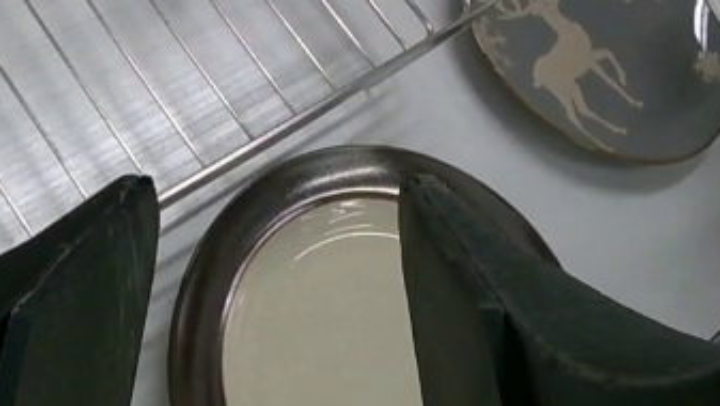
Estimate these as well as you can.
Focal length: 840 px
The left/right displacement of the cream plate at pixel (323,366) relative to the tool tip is 14mm right.
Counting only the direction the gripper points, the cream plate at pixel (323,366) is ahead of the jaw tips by 72mm.
